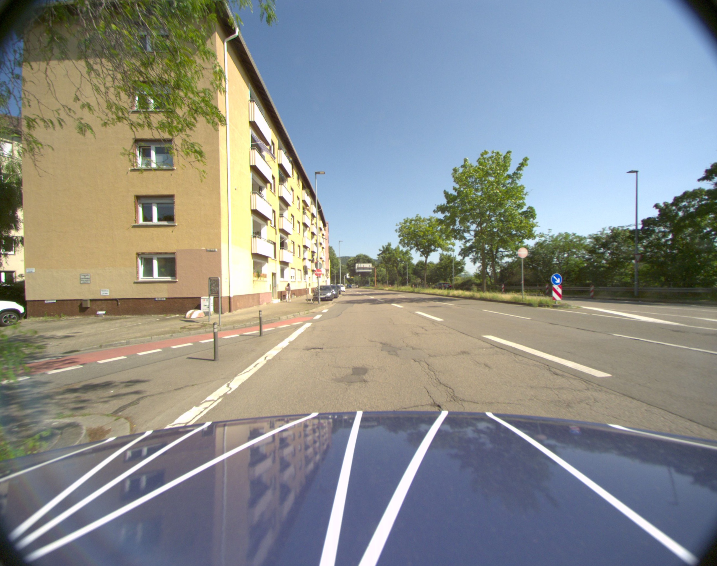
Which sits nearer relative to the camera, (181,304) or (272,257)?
(181,304)

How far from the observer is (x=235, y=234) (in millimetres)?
13833

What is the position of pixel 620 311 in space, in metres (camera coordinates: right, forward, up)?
(11.92, 11.52, -1.18)

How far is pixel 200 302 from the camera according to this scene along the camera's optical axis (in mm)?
11985

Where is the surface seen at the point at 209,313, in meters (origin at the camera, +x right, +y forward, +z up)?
(-7.18, 12.04, -1.33)

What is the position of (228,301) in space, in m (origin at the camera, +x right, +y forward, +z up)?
(-6.81, 13.02, -0.80)

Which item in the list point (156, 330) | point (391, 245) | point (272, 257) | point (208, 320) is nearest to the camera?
point (156, 330)

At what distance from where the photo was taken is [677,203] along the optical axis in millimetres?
19235

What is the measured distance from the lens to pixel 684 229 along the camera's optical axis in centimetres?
1913

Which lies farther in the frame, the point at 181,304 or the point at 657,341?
the point at 181,304

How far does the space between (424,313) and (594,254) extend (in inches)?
974

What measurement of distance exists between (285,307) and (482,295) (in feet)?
46.3

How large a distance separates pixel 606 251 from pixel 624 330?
25.0m

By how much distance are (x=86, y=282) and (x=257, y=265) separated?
879 cm

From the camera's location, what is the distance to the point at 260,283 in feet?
56.6

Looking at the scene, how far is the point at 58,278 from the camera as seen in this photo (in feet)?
40.4

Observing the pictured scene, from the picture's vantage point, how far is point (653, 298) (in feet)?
62.0

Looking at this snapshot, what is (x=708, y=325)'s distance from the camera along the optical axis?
7883mm

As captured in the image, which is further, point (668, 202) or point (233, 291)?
point (668, 202)

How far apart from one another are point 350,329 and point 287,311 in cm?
663

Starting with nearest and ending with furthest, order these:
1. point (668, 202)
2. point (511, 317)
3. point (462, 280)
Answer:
1. point (511, 317)
2. point (668, 202)
3. point (462, 280)

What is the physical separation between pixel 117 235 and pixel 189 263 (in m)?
3.71

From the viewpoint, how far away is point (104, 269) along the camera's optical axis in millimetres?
12293
